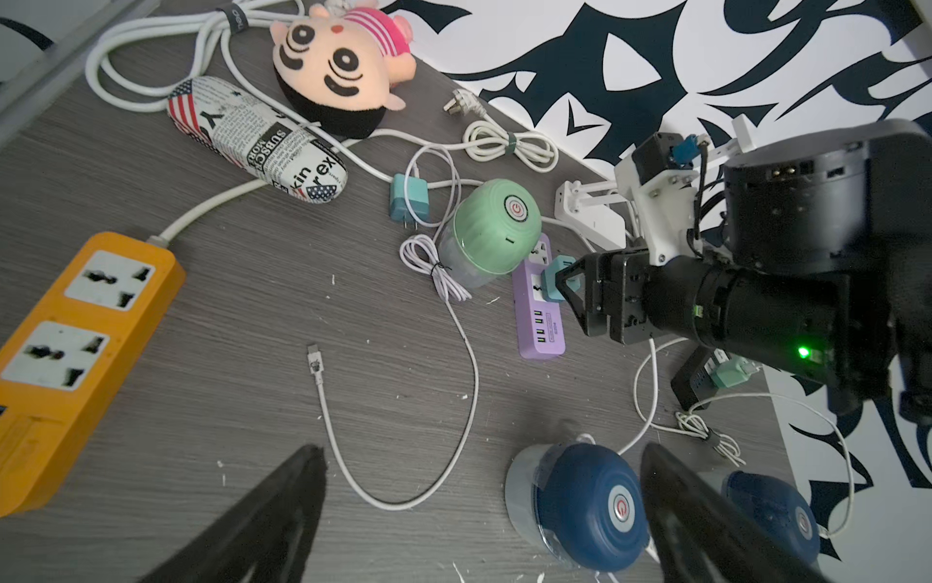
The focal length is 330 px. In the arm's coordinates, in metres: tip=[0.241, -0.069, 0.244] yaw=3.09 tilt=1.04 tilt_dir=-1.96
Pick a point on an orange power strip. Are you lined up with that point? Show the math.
Orange power strip: at (91, 324)
Spot straight below the gripper: (342, 463)
Offset right in the image ≈ -0.172 m
Offset up in the image ≈ 0.075 m
Image right, in the arm's axes = (cos(yaw), sin(yaw)) = (cos(3.09), sin(3.09)) = (-0.999, 0.052)
Image up, in the arm's axes = (-sin(yaw), cos(yaw)) = (-0.052, -0.999)
Move = offset right × image right + offset up × image up = -0.172 × (-0.999, 0.052) + 0.075 × (-0.052, -0.999) = (0.168, -0.084) m
Goal = tip + move = (0.241, -0.069) + (0.168, -0.084) = (0.409, -0.153) m
Length of the move = √(0.168² + (-0.084)²) = 0.188 m
Lined up (within 0.02 m)? 0.188 ≥ 0.02, so no
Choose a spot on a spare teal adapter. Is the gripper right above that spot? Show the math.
Spare teal adapter: at (415, 198)
Spot straight below the gripper: (342, 463)
Offset right in the image ≈ 0.031 m
Offset up in the image ≈ 0.252 m
Image right, in the arm's axes = (cos(yaw), sin(yaw)) = (cos(3.09), sin(3.09)) = (-0.999, 0.052)
Image up, in the arm's axes = (-sin(yaw), cos(yaw)) = (-0.052, -0.999)
Move = offset right × image right + offset up × image up = 0.031 × (-0.999, 0.052) + 0.252 × (-0.052, -0.999) = (-0.044, -0.250) m
Goal = tip + move = (0.241, -0.069) + (-0.044, -0.250) = (0.197, -0.319) m
Length of the move = √((-0.044)² + (-0.250)²) = 0.254 m
Lined up (within 0.02 m)? 0.254 ≥ 0.02, so no
